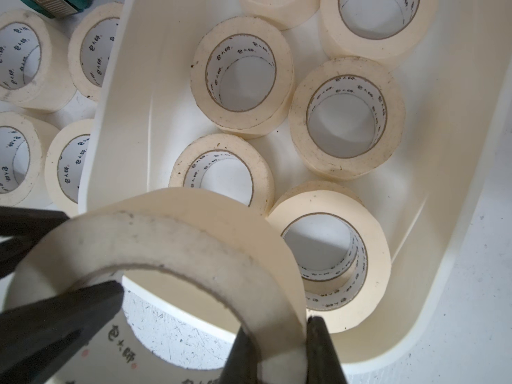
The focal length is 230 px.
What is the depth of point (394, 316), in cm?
20.1
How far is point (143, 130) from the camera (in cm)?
26.8
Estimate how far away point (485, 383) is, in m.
0.25
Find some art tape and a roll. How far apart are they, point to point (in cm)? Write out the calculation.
Art tape: at (10, 139), depth ≈ 30.8 cm
Roll: at (241, 38), depth ≈ 26.0 cm
Offset in the image plane ≈ 32.7 cm
Depth offset = 30.8 - 26.0 = 4.8 cm
Straight-line distance = √(offset in the image plane² + depth offset²) = √(32.7² + 4.8²) = 33.1 cm
